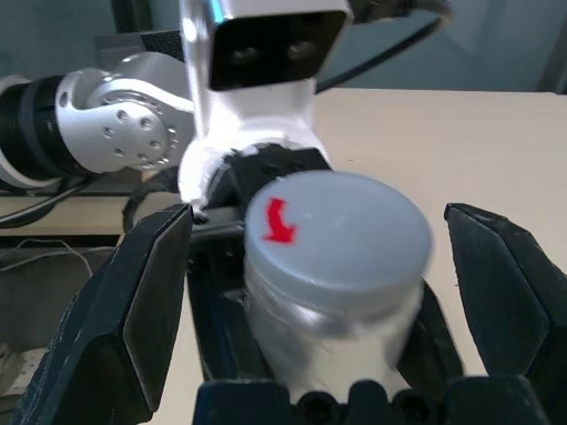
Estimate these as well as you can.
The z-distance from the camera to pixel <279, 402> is 6.3 centimeters.
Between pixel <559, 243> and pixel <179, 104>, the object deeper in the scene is pixel <559, 243>.
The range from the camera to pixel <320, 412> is 6.5 centimeters.
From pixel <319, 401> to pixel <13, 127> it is 25.4 centimeters.
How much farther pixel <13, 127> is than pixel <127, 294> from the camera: 16.2 centimeters.
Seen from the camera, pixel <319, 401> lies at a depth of 6.4 centimeters.
